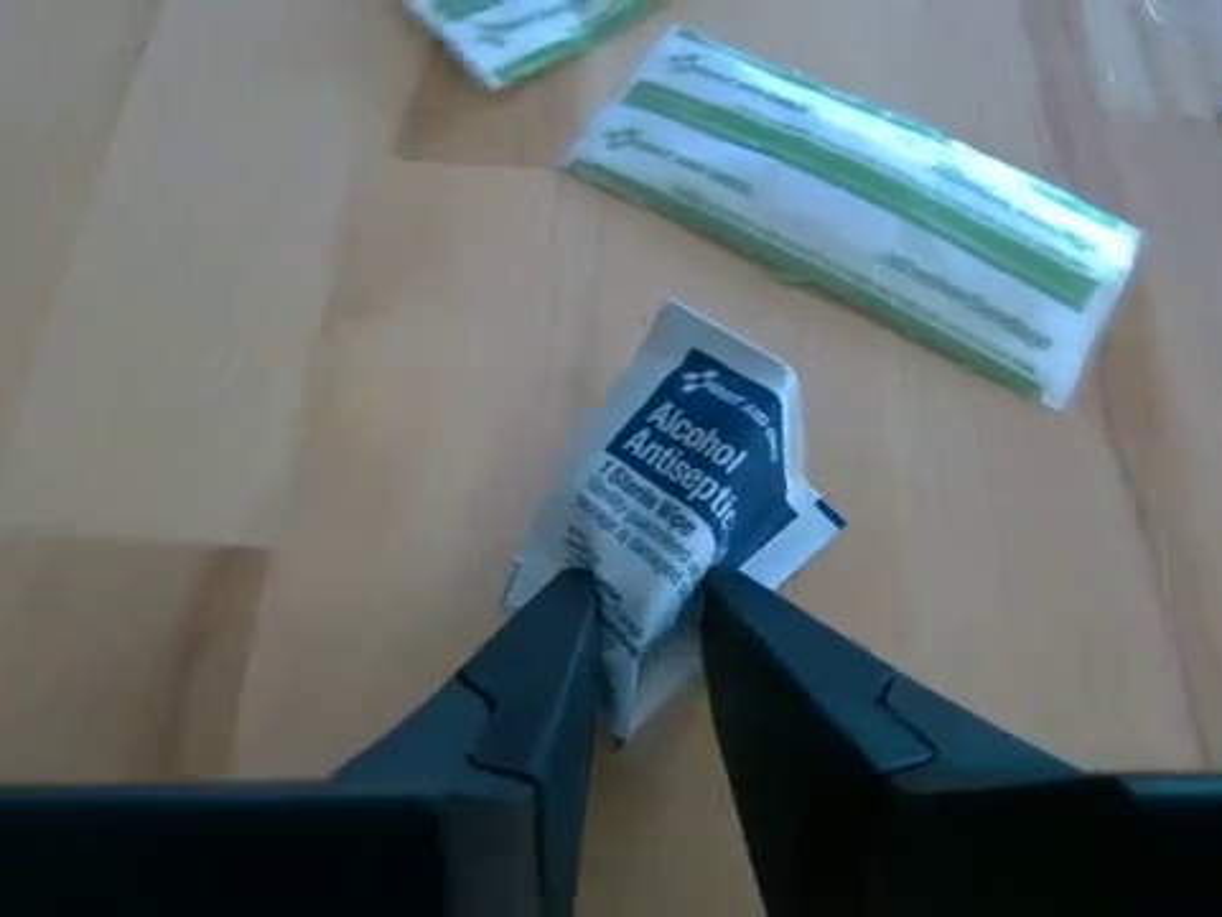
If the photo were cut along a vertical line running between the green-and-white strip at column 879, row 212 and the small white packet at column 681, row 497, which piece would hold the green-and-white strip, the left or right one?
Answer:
right
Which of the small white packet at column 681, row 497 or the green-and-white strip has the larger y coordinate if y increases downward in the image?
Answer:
the small white packet
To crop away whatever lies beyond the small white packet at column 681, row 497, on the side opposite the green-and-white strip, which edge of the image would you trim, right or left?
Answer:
left
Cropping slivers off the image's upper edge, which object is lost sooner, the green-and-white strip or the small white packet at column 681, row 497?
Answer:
the green-and-white strip
